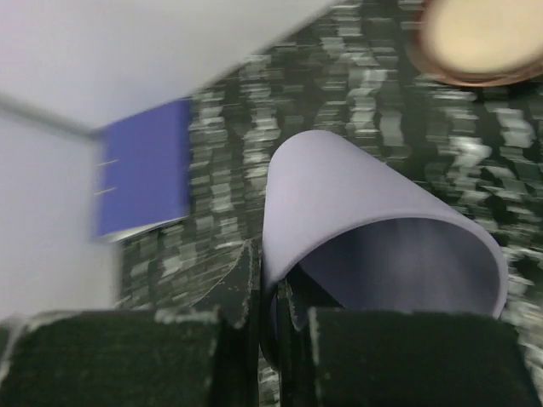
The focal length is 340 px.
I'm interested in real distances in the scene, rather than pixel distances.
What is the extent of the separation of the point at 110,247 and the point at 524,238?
0.898 m

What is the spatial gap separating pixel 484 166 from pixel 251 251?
0.396 meters

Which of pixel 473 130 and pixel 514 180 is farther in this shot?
pixel 473 130

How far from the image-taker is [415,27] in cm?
50.1

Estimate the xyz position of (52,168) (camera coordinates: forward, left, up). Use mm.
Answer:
(840, 553, 89)

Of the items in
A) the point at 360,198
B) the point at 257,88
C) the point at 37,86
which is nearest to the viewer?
the point at 360,198

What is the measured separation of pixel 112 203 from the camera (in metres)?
0.820

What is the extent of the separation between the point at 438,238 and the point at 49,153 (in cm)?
95.7

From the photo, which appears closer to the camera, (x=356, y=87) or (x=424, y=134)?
(x=424, y=134)

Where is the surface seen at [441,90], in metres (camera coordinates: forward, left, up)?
(0.461, -0.237, 0.157)

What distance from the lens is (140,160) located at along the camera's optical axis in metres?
0.821

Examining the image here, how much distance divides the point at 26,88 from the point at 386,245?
878 millimetres

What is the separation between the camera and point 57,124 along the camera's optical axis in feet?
2.854

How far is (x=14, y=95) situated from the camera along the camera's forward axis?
764 mm

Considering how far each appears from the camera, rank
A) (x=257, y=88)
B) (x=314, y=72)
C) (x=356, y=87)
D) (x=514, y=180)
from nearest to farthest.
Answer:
1. (x=514, y=180)
2. (x=356, y=87)
3. (x=314, y=72)
4. (x=257, y=88)

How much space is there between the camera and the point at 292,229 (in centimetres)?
11.0

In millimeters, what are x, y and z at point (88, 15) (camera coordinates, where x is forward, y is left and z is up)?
(593, 325, 334)

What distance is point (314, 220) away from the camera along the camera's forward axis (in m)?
0.106

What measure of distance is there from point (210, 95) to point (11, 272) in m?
0.582

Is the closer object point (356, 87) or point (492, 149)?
point (492, 149)

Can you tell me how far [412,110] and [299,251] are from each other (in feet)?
1.494

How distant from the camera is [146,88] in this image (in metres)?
0.788

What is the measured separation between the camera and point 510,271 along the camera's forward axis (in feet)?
1.224
